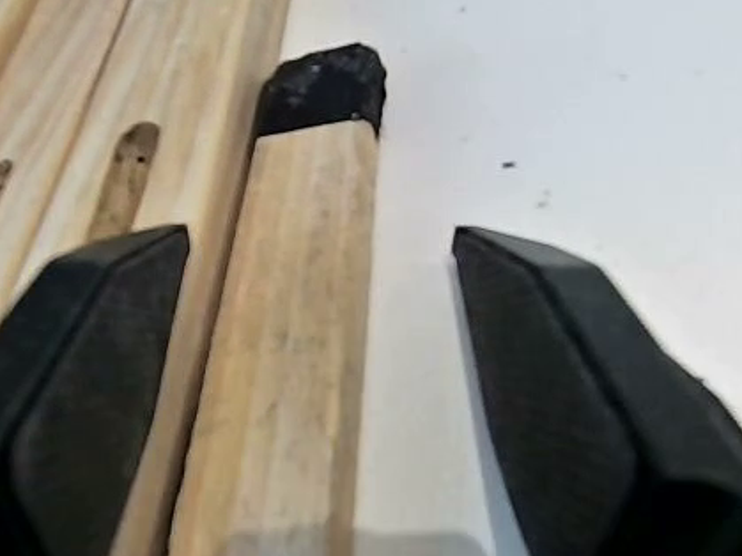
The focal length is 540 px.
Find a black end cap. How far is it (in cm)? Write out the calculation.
Pixel: (323, 92)
Endpoints: (262, 89), (385, 89)
Span in the image = 385 - 262 = 123 px
True span ≈ 2.9 cm
Distance from the camera = focal length * true span / span in the image = 540 * 2.9 / 123 = 12.7 cm
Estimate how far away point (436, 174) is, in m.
0.113
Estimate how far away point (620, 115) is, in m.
0.106
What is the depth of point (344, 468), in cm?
8.4
